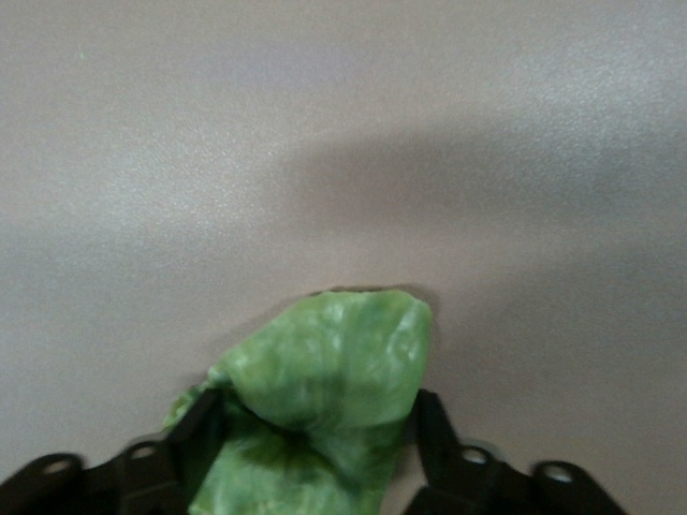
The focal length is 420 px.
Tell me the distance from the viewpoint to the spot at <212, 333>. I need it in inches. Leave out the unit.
5.9
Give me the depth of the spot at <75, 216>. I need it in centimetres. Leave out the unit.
14.3
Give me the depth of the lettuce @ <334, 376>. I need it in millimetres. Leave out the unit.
132
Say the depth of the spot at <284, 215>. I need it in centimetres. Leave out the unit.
14.0
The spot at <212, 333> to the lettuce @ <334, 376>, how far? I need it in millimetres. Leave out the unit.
49
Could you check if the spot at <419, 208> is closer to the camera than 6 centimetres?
No.
